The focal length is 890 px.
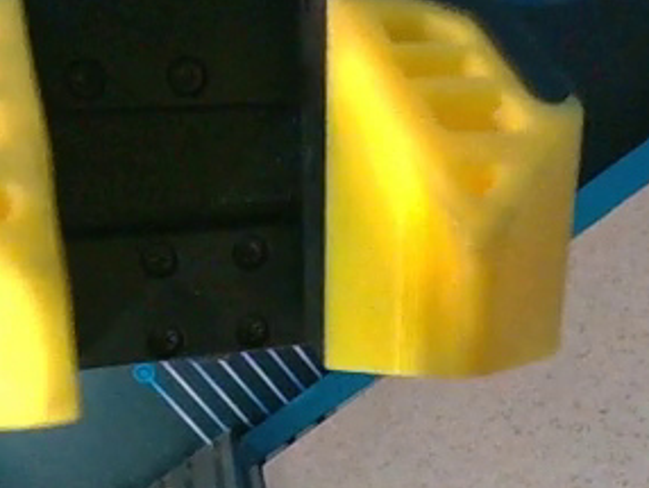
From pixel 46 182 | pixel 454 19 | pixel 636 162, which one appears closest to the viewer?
pixel 46 182

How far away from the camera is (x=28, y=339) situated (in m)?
0.08

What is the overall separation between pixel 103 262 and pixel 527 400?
0.42 meters

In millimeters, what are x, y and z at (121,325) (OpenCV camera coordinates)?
(-35, 14, 153)

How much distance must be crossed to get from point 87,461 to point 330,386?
214 millimetres

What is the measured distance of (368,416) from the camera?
0.63m

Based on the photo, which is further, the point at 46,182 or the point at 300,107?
the point at 300,107

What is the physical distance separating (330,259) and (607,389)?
39.9 cm

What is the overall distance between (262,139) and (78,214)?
3.3 centimetres

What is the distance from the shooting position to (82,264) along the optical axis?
14.9cm

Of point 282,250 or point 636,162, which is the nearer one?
point 282,250

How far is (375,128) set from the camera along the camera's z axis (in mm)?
113

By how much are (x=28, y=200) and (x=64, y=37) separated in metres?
0.06

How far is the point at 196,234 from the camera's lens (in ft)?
0.50

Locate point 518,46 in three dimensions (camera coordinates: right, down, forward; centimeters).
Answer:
(2.7, -2.7, 12.6)

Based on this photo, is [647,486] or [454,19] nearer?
[454,19]

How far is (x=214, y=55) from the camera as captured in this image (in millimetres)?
147

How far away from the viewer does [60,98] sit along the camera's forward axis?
0.14 meters

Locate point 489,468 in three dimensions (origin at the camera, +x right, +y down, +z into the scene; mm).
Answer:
(96, 130, 502)

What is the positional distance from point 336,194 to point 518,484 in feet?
1.26

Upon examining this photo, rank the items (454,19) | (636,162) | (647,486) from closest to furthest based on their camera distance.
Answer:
(454,19) < (647,486) < (636,162)

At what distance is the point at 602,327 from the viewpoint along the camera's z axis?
1.791 feet

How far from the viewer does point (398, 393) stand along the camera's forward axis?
63.1 cm
